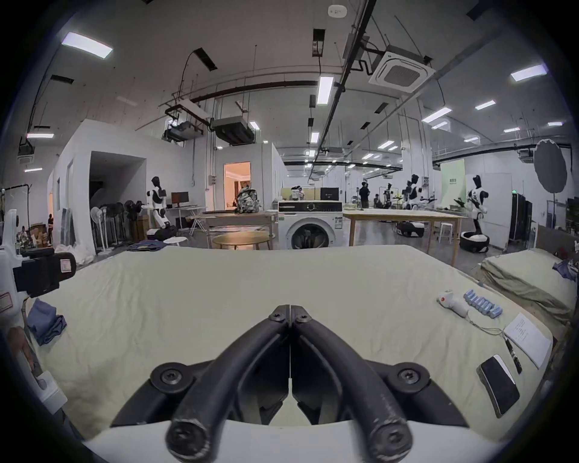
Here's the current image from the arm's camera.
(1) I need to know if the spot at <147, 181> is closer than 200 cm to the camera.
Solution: no
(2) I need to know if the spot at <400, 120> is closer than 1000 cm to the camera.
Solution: yes
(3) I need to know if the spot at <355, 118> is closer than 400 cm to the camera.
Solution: no
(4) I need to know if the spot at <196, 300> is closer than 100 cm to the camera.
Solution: yes
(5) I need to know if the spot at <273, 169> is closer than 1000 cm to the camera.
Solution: yes
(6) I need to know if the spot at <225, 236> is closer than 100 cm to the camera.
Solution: no
